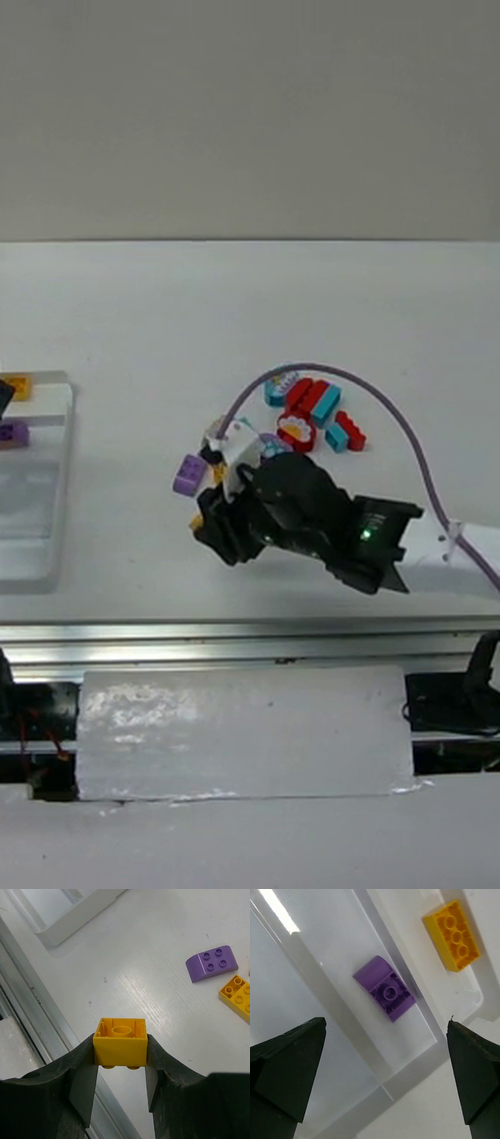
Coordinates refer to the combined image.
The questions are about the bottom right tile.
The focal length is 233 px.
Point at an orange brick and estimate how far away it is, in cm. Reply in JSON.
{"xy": [453, 935], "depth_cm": 23.5}
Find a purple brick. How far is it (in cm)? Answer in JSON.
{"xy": [384, 993], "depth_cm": 21.3}
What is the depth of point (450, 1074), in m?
0.294
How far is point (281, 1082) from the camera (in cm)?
9.4
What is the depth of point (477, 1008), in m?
0.284
